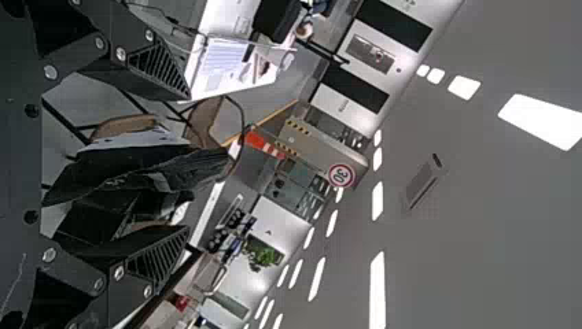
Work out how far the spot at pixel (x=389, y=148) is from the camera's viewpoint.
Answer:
approx. 7.14 metres
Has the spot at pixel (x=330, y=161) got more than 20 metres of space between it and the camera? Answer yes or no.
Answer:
no
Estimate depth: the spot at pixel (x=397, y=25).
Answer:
approx. 9.17 metres
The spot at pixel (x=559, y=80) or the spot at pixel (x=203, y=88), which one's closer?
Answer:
the spot at pixel (x=203, y=88)
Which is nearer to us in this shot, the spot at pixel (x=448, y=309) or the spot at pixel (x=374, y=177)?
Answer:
the spot at pixel (x=448, y=309)
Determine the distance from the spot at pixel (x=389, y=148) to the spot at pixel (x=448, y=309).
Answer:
approx. 5.20 metres
